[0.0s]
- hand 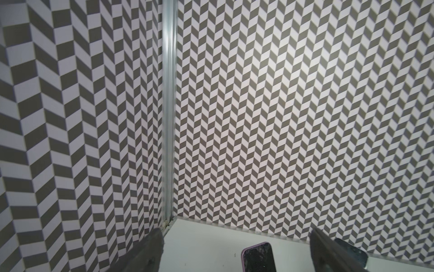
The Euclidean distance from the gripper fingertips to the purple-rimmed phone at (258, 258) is 26.5cm.
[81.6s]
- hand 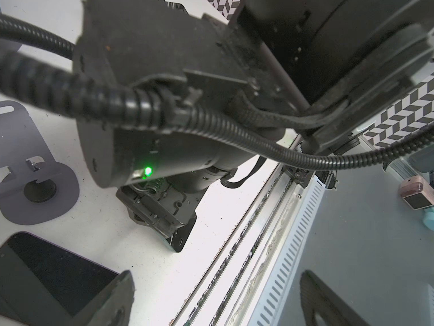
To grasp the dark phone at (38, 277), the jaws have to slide left.
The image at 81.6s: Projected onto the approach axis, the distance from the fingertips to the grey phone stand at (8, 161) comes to 12.8cm.
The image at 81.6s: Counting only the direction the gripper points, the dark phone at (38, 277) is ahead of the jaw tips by 8.5cm.
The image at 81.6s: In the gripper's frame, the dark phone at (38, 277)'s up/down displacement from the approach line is 12.7cm down.
